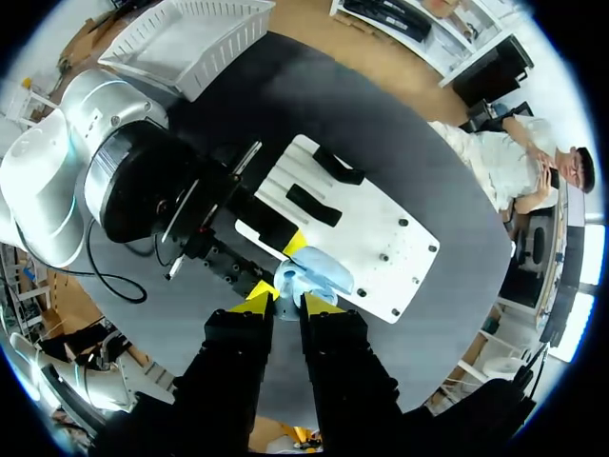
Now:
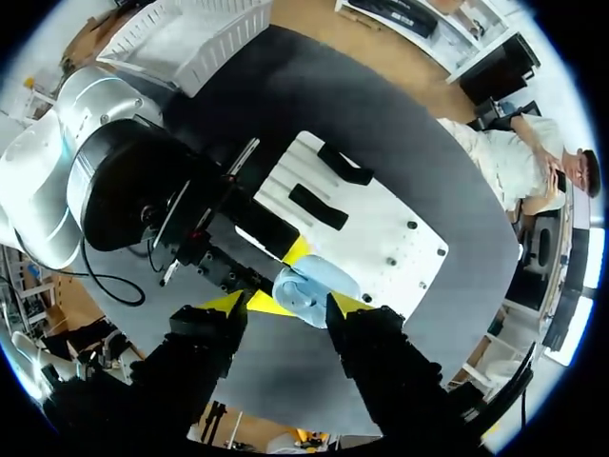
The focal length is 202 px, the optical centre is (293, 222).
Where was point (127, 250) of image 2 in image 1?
[126, 249]
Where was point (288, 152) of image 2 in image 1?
[285, 155]
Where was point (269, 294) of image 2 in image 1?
[271, 285]
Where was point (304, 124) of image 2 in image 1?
[300, 128]
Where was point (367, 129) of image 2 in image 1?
[360, 132]
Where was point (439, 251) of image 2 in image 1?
[430, 248]
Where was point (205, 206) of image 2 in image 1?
[212, 202]
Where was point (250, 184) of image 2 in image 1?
[251, 183]
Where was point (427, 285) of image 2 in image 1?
[420, 280]
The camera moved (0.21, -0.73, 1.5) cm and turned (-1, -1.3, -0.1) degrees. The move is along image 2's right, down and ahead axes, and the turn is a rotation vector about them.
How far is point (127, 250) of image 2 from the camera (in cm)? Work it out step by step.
Same point in image 1: (126, 249)
Lens distortion: too large to triangulate
Estimated depth ≈ 24.6 cm
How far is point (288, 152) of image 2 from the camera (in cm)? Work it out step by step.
Same point in image 1: (285, 155)
Lens distortion: small
Corrected for the turn = (285, 155) rotated by (1, 1.3, 0.1) degrees = (290, 151)
Disparity in x = 290 − 288 = 2 px, too small to triangulate
Estimated depth ≈ 24.5 cm
